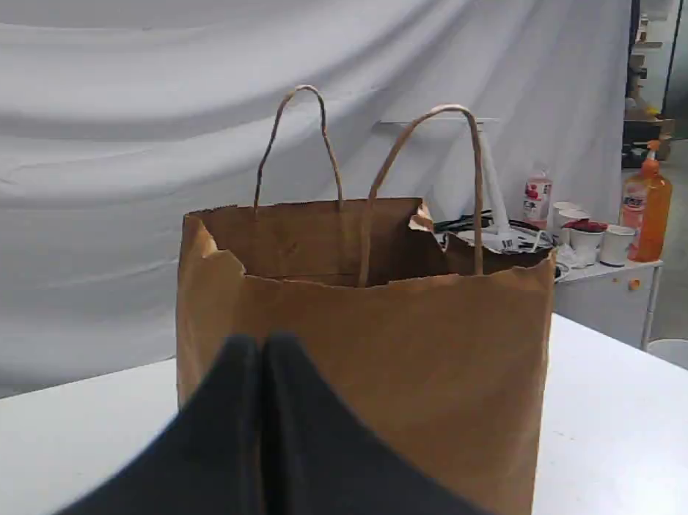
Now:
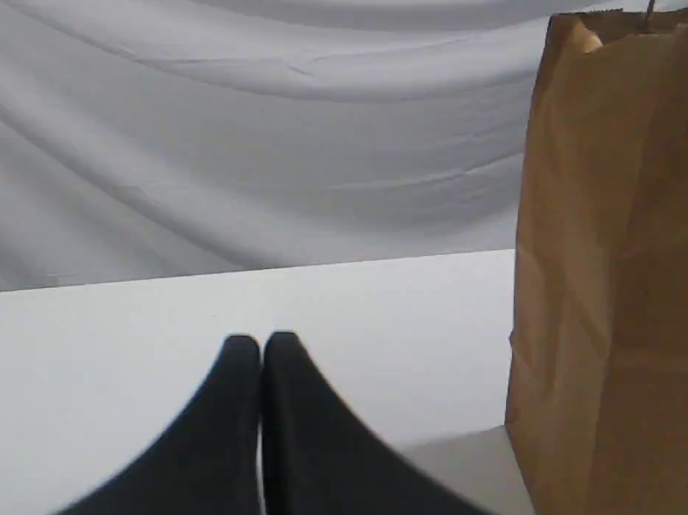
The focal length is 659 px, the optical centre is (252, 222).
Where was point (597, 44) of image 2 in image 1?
[212, 248]
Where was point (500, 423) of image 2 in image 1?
out of view
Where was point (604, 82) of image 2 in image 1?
[211, 289]
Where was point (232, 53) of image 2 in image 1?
out of view
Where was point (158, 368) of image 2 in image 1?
out of view
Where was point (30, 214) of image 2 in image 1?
out of view
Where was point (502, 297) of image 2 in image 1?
hidden
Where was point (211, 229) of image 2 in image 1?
out of view
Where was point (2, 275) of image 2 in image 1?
out of view
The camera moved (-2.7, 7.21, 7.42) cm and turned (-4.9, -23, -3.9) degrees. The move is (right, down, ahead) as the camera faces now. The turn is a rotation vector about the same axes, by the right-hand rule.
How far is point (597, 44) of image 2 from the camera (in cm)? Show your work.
In image 1: (212, 248)
Lens distortion: small
With the camera's turn undone = (212, 248) rotated by (4.9, 23, 3.9) degrees = (486, 197)
Parallax in y = 197 - 44 = 153 px
Pixels from centre = 197 - 222 = -25 px
Depth = (focal length × move down - pixels from centre × move ahead) / parallax = (659 × 7.21 - (-25) × 7.42) / 153 = (4751.39 - (-185.5)) / 153 = 4936.89 / 153 = 32.3 cm
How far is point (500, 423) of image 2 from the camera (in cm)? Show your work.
In image 1: out of view, so can't triangulate
Depth by eye ≈ 46.4 cm
